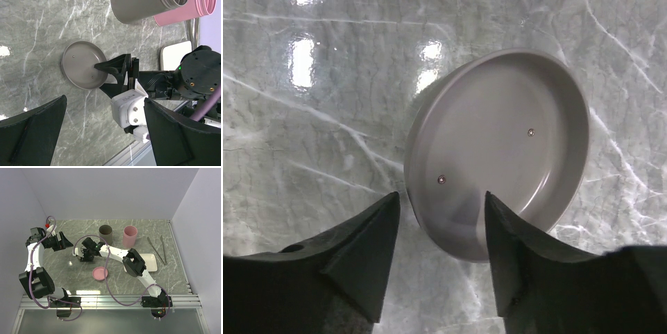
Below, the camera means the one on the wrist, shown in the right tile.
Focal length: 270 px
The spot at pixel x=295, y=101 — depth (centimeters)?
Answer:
14.2 cm
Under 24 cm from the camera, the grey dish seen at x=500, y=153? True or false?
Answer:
true
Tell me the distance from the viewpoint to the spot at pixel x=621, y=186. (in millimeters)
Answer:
199 mm
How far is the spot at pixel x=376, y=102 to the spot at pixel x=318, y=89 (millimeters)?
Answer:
30 mm
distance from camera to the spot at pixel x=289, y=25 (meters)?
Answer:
0.134 m
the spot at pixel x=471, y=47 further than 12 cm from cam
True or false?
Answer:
true
